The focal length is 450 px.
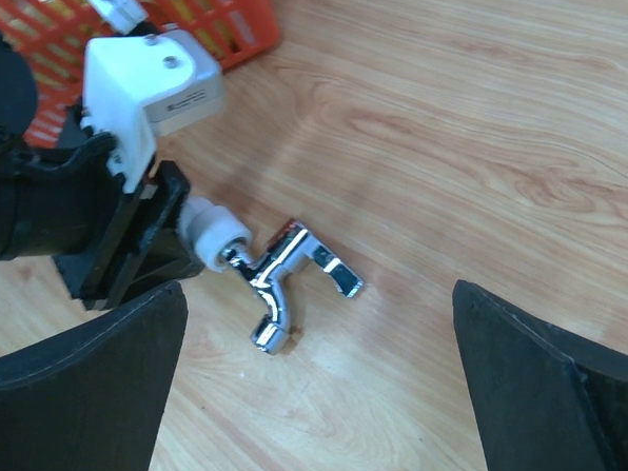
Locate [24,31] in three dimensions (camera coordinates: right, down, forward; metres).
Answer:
(-0.184, -0.130, 0.289)

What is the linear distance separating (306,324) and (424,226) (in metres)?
0.10

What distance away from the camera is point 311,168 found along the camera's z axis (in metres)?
0.34

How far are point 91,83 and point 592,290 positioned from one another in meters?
0.29

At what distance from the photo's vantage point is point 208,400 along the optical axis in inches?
12.31

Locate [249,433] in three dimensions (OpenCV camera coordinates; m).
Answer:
(-0.042, 0.130, 0.296)

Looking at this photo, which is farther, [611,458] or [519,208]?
[519,208]

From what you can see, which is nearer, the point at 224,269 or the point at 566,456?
the point at 566,456

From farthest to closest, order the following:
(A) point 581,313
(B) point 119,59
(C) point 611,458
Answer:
(A) point 581,313 > (B) point 119,59 > (C) point 611,458

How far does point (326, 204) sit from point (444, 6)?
174 millimetres

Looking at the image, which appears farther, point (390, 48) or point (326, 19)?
point (326, 19)

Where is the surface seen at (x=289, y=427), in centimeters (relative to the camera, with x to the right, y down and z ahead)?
(-1.6, 12.3, 28.9)

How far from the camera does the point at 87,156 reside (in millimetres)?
228

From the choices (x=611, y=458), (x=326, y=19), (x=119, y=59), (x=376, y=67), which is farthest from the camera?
(x=326, y=19)

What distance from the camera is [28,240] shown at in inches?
8.46

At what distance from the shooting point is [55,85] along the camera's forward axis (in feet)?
1.11

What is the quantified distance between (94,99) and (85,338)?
6.55 inches

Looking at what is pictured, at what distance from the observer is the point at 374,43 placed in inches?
13.68

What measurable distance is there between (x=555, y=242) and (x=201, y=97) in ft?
0.71

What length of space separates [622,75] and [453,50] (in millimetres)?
108

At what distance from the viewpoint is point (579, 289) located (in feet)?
0.84

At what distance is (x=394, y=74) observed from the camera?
334 mm

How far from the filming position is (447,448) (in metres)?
0.26
